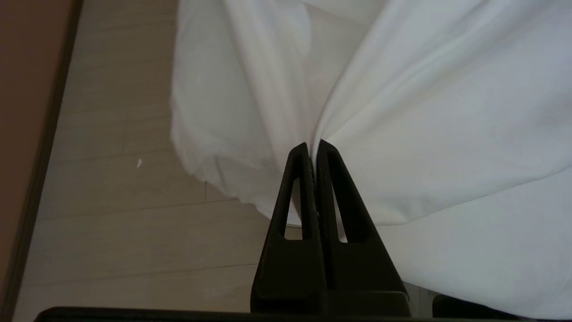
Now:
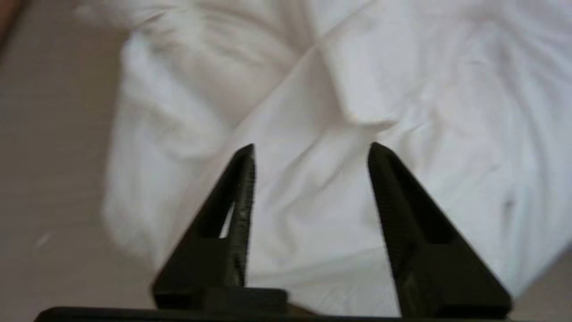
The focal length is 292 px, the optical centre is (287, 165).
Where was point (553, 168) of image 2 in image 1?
out of view
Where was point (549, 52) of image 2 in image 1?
out of view
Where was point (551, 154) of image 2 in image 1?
out of view
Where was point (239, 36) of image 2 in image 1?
out of view
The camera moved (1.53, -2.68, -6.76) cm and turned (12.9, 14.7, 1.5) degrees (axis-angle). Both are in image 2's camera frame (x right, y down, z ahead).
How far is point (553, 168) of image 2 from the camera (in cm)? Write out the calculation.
Match in image 1: out of view, so can't triangulate
Depth by eye: about 51.4 cm
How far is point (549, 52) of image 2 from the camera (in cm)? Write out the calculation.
Match in image 1: out of view, so can't triangulate
Depth by eye: about 59.3 cm
